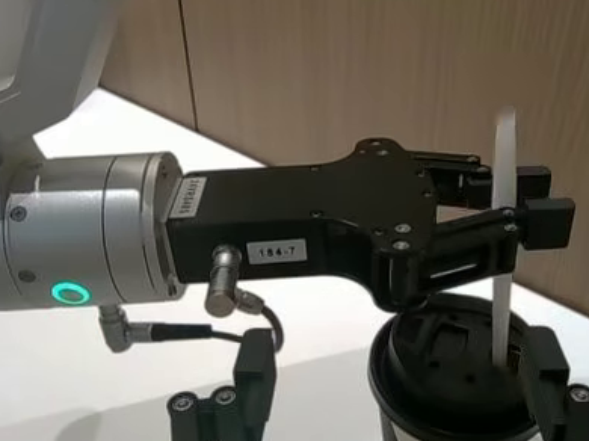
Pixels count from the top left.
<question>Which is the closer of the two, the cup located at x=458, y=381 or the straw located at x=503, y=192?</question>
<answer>The straw</answer>
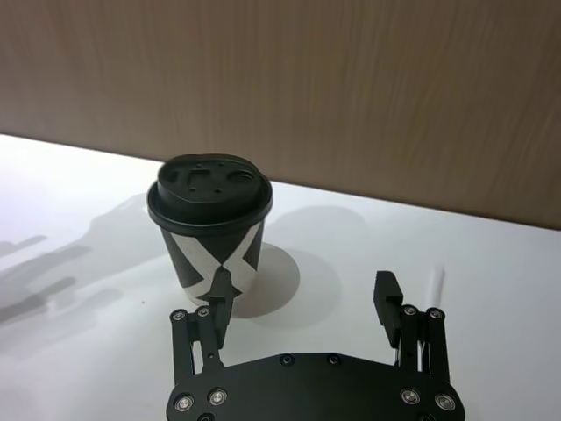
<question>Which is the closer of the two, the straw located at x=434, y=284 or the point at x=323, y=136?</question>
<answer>The straw located at x=434, y=284</answer>
